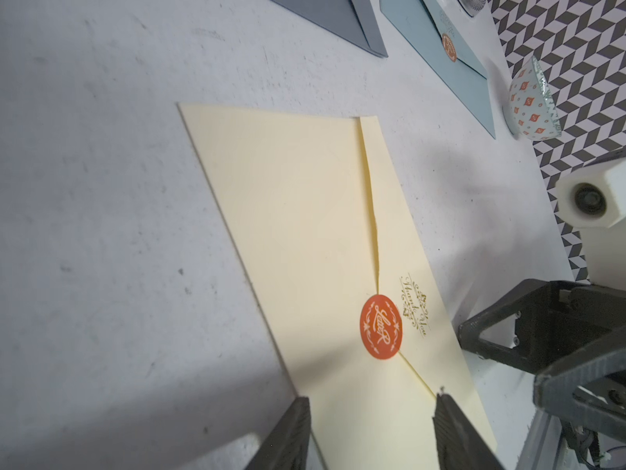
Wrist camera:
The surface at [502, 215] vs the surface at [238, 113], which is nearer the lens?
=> It's the surface at [238, 113].
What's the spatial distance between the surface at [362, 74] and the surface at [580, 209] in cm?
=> They're about 16.0 centimetres apart.
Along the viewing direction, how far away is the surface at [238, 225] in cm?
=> I'd estimate 10.7 centimetres.
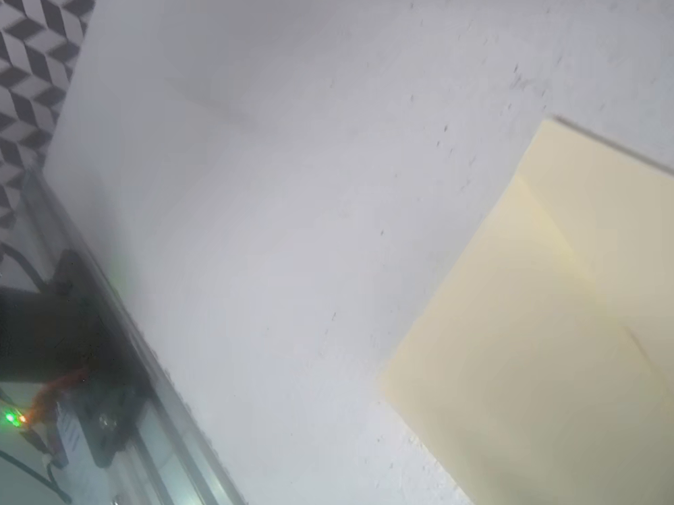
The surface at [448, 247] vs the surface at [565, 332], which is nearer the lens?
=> It's the surface at [565, 332].
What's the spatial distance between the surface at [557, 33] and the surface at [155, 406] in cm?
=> They're about 26.3 centimetres apart.
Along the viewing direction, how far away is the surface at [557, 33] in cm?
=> I'd estimate 16.4 centimetres.
